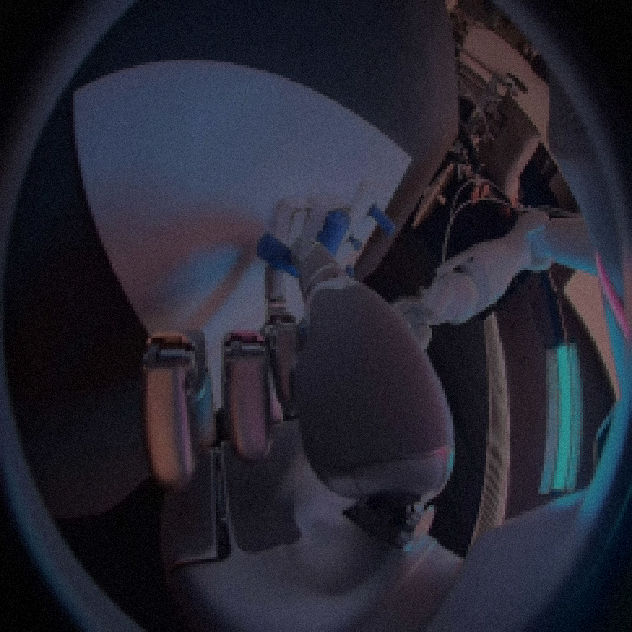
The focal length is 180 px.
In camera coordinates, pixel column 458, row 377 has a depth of 50 inches.
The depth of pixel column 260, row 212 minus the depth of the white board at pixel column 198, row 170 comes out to 2 inches.
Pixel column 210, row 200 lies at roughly 3 inches from the camera.
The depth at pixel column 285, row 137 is 3 inches.
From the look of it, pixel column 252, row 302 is 7 inches from the camera.
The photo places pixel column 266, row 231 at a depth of 5 inches.
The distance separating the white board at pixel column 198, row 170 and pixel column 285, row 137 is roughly 2 inches.
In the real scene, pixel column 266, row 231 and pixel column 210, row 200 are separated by 2 inches, point to point.
